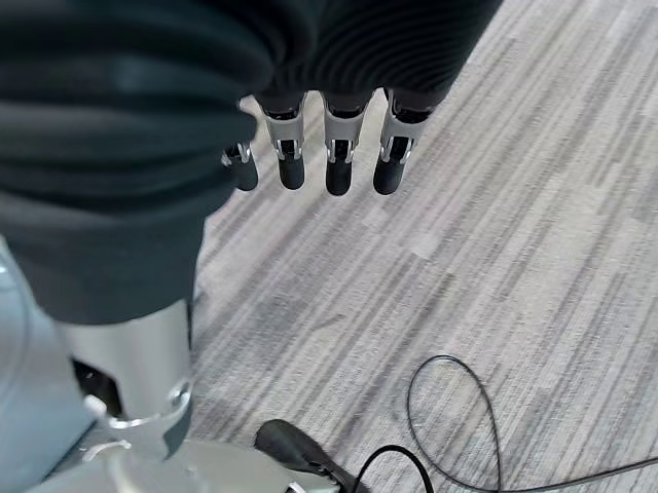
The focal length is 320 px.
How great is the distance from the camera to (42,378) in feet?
1.404

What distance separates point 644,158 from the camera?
0.537 m

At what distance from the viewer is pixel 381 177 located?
0.179 m

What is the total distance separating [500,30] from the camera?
720 millimetres

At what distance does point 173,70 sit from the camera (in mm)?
46

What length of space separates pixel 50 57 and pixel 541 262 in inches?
24.09

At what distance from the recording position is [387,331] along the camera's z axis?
20.25 inches

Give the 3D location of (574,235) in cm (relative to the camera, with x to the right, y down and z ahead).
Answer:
(41.6, -4.1, 51.4)

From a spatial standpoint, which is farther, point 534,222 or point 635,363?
point 534,222

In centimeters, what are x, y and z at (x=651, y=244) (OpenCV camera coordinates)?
(51.4, -2.5, 48.3)

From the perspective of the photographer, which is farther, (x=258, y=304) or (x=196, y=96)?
(x=258, y=304)

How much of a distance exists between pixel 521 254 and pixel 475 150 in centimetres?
21.9

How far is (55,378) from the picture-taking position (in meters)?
0.441

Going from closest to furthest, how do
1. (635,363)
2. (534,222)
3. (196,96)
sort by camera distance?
(196,96) < (635,363) < (534,222)

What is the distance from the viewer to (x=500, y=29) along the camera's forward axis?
721 millimetres

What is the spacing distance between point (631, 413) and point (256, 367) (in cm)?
52.1

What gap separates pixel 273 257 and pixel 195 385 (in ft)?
0.846

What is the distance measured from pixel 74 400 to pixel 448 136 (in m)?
0.779

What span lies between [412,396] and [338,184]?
1.257 ft

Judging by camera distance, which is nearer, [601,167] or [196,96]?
[196,96]

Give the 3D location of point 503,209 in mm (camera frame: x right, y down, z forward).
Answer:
(327, -90, 555)

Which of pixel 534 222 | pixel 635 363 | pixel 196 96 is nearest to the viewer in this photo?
pixel 196 96

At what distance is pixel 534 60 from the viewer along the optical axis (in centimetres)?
66.4
